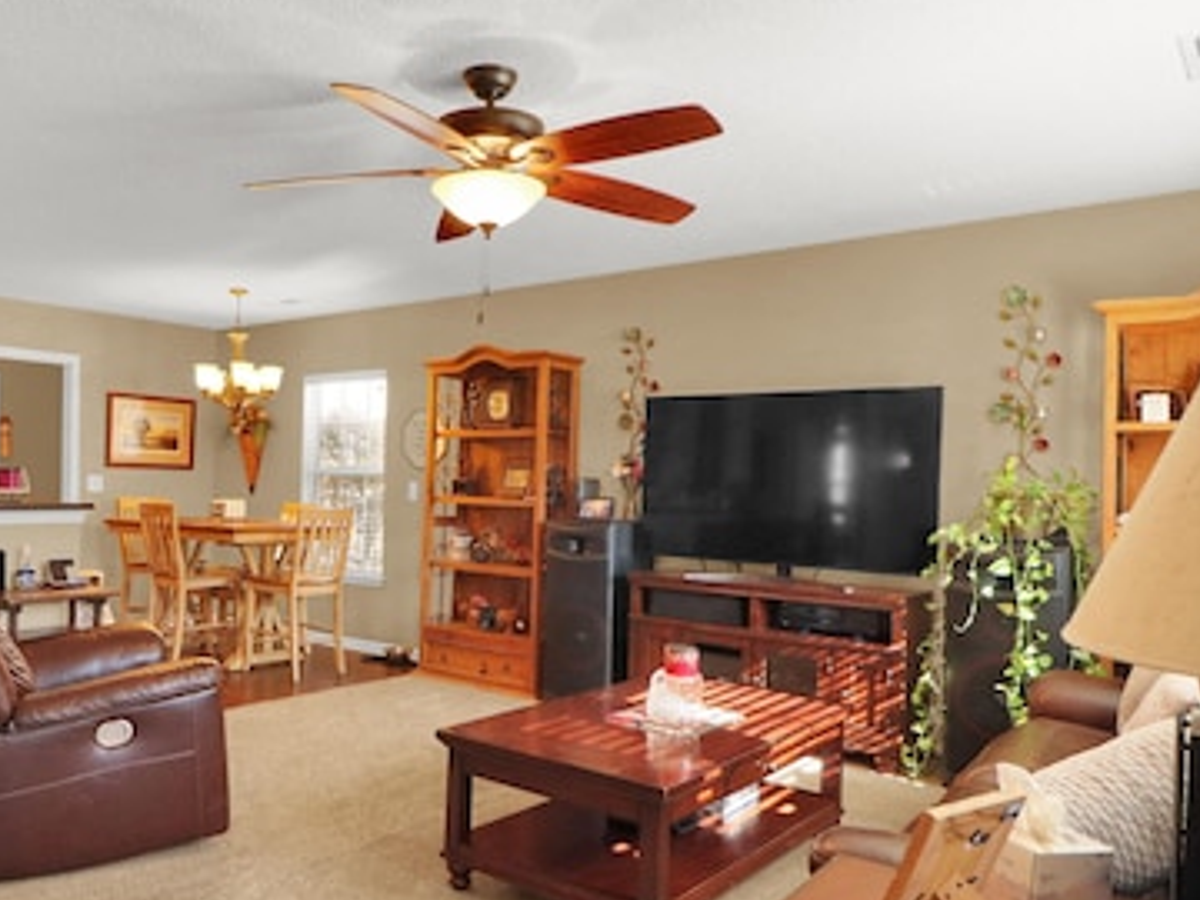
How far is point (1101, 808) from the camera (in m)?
1.417
